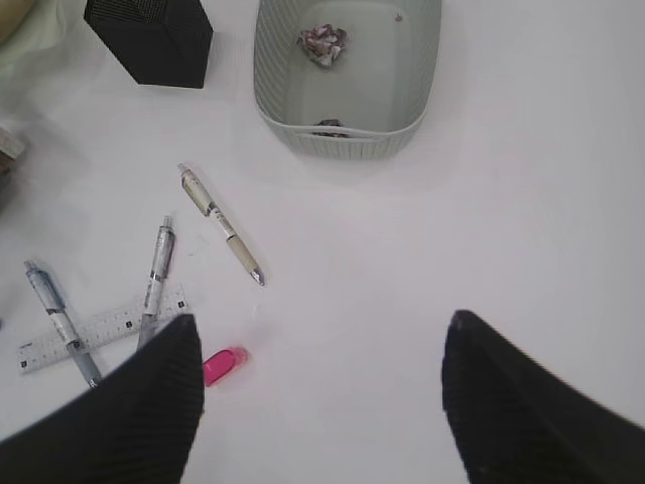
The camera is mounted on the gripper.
which of the spot at pixel (321, 376) and the spot at pixel (29, 109) does the camera see from farther away -> the spot at pixel (29, 109)
I'd like to know which is nearer the camera: the spot at pixel (165, 323) or the spot at pixel (145, 384). -> the spot at pixel (145, 384)
Give the 3D distance separating the spot at pixel (552, 245) and the spot at pixel (29, 109). (Unit: mm) -> 544 mm
Depth estimate for the spot at pixel (552, 245), please. (Unit: mm) -> 456 mm
Roughly how far is the spot at pixel (145, 384) from the spot at pixel (480, 248) in the actual scene in mm? -> 412 mm
Report the depth value at the spot at pixel (626, 107). (Unit: mm) -> 483 mm
